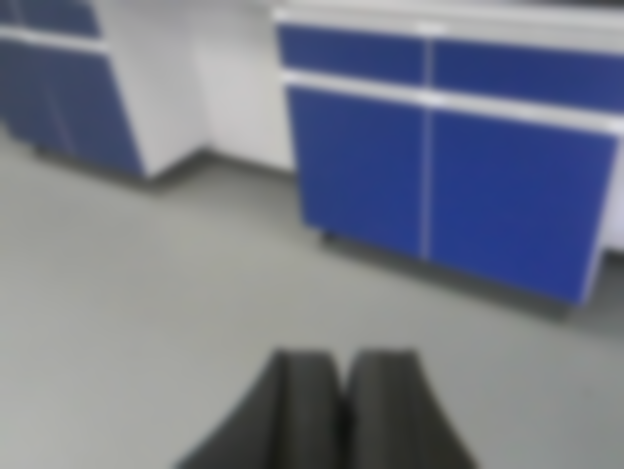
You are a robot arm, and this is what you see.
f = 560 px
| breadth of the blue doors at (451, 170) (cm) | 36 |
